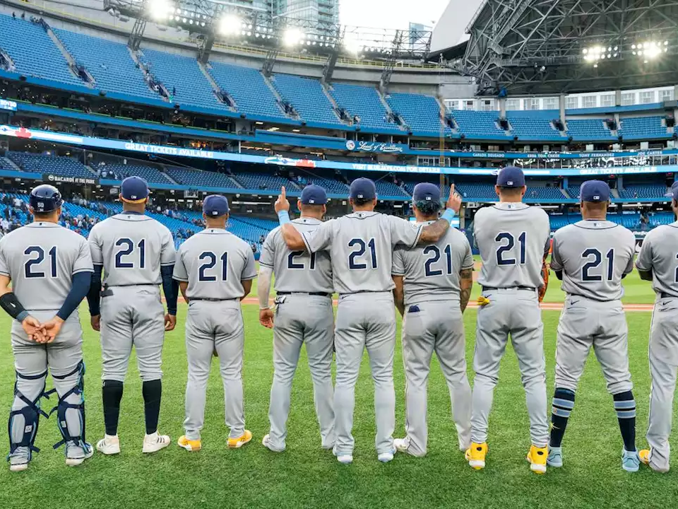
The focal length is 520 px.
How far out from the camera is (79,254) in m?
4.57

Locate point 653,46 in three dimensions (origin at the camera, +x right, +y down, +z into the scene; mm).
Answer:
(28514, -18863, 44769)

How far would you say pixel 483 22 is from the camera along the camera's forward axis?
4963 centimetres

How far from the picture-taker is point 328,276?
469 centimetres

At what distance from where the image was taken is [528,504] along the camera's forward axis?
11.4ft

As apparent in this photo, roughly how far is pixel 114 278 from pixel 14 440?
1496mm

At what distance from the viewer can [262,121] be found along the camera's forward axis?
1895 inches

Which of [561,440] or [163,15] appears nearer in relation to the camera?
[561,440]

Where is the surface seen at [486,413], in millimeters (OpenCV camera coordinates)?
(1232, 1325, 4211)

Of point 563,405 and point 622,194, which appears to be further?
point 622,194

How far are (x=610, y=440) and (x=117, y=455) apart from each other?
4425mm

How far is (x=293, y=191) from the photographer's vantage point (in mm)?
47513

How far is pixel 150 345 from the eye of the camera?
4719 mm

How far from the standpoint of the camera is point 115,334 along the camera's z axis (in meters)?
4.66

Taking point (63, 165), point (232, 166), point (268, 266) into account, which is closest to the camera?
point (268, 266)

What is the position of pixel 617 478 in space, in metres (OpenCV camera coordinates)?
(2.15, 1.73, 3.83)

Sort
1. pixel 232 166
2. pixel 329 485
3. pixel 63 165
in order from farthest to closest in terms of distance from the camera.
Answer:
1. pixel 232 166
2. pixel 63 165
3. pixel 329 485

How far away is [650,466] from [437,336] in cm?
200

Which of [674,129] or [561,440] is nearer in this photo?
[561,440]

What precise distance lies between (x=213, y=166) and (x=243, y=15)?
14.0m

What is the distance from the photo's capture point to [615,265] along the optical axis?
13.6 ft

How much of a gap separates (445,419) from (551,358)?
3.38 metres

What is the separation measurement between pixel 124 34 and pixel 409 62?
1137 inches
